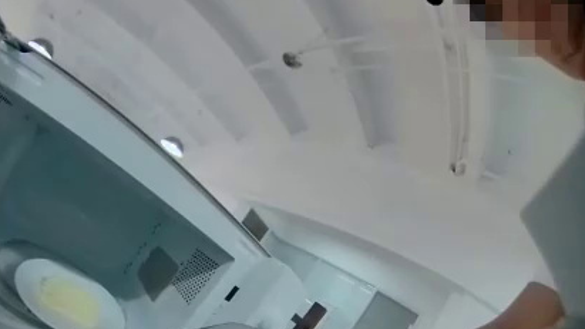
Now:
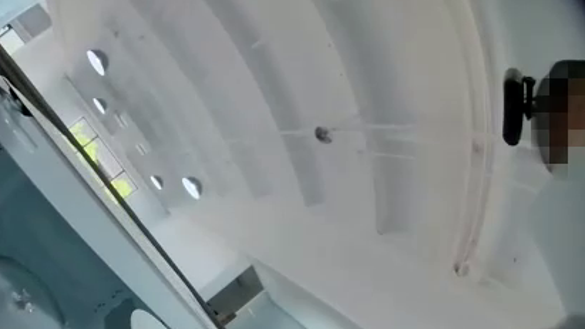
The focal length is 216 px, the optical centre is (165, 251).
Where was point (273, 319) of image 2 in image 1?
[286, 255]
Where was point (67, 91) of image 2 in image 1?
hidden
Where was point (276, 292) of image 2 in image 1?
[282, 229]
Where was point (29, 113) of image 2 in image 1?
[26, 51]
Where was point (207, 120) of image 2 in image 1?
[169, 75]
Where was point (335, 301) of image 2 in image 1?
[341, 223]
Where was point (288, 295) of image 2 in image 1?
[295, 229]
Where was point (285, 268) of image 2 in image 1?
[285, 202]
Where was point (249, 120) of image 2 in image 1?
[212, 64]
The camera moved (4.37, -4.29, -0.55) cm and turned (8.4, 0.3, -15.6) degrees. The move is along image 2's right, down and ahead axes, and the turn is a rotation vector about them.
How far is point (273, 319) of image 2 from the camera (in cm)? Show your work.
Match in image 1: (286, 255)
Lens distortion: too large to triangulate
Depth: about 457.1 cm
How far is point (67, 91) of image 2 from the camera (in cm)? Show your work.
Match in image 1: hidden, so can't triangulate
Depth: about 574.3 cm
